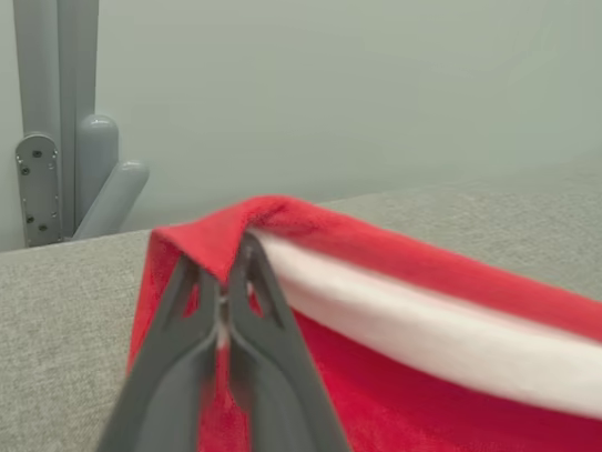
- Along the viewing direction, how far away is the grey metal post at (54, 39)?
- It's roughly 40.7 cm from the lens.
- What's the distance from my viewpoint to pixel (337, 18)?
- Somewhere near 54.3 cm.
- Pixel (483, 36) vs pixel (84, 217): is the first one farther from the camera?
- Yes.
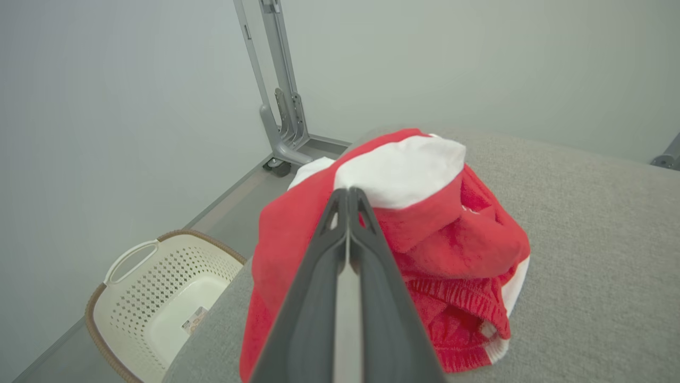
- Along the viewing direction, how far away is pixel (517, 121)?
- It's roughly 61.7 cm from the lens.
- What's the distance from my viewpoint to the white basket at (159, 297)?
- Somewhere near 57.5 cm.
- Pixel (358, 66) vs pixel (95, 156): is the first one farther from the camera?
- Yes.
